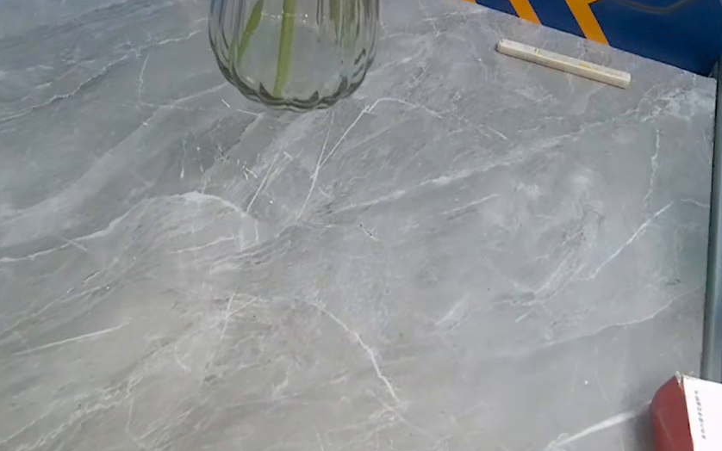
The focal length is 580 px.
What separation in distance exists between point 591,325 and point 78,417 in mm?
329

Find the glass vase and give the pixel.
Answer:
(295, 9)

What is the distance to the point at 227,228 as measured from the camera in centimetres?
42.9

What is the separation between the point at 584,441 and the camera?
359 millimetres

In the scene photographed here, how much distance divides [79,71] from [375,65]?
0.908 ft

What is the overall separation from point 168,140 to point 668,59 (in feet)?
1.840

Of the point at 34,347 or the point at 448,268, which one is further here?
the point at 448,268

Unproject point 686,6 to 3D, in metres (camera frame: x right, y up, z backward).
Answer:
(0.351, 0.224, -0.619)

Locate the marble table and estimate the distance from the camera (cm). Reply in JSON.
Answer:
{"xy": [169, 293], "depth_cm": 39.3}

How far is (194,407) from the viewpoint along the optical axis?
35.1 cm

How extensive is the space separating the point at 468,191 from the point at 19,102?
39.1 cm

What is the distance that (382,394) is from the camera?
0.365m

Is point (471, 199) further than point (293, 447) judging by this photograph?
Yes

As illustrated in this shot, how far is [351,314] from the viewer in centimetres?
39.5

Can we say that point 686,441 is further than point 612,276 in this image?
No

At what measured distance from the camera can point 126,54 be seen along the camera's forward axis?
21.26 inches

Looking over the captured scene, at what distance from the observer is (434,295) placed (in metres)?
0.409

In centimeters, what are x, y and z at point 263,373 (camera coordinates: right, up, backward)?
(-6.2, -8.4, -36.7)

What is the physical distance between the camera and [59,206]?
1.404 feet
